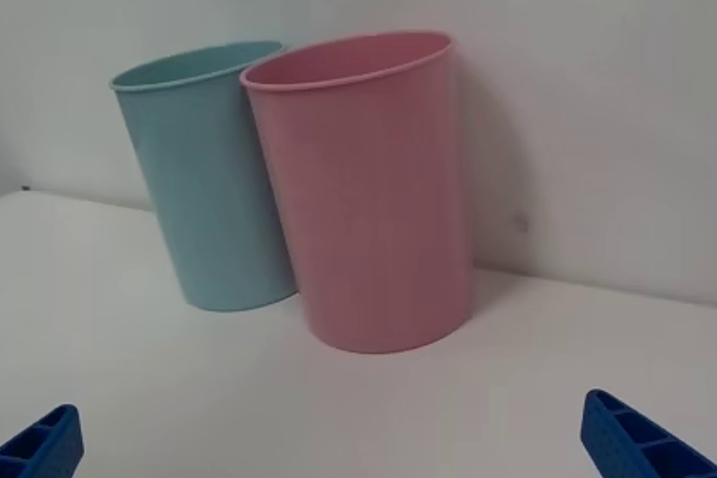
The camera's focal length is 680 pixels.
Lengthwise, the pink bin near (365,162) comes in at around 0.265 m.
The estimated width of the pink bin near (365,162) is 0.139 m.
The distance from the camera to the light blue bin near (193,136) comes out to 0.559 m.
